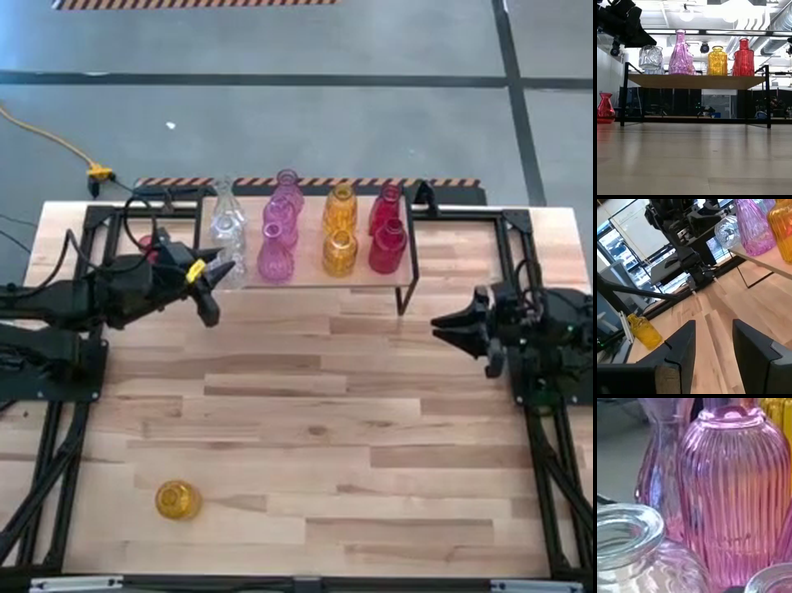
The distance from the camera to point (790,576) is 11.8 centimetres.
The distance from point (727,501) to point (790,576) is 8.2 centimetres.
The camera is separated from point (692,578) by 14.8 centimetres.
The range from the camera to point (732,565) is 21.3 centimetres.
The z-distance from the camera to point (727,501) is 19.6 centimetres.
From the viewpoint of this photo, point (611,433) is 390.9 centimetres away.
